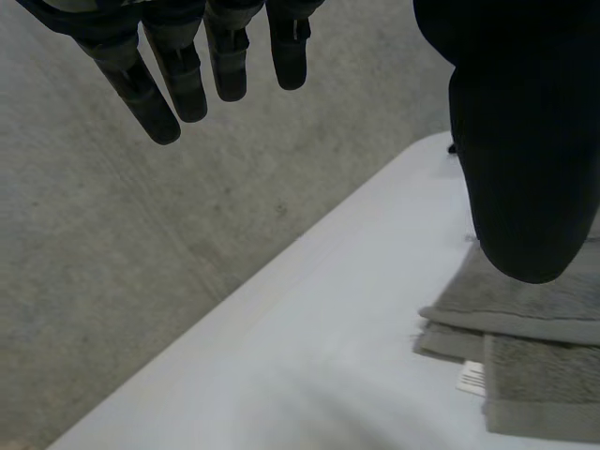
1. white label visible?
yes
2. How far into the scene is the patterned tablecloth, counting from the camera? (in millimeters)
patterned tablecloth not found
